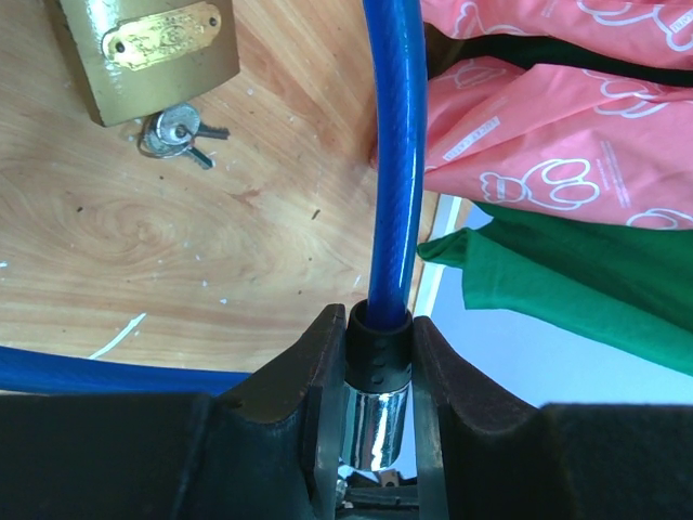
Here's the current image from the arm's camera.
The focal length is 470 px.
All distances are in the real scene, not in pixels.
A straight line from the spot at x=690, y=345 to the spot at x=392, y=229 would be 232 millimeters long.
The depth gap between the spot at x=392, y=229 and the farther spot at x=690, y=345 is 130 millimeters.
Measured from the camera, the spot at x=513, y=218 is 323 millimeters away.
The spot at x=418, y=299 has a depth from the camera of 688 millimeters.
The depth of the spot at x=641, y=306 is 278 millimeters.
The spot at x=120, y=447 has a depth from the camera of 33 millimeters.
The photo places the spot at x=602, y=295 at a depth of 257 millimeters.
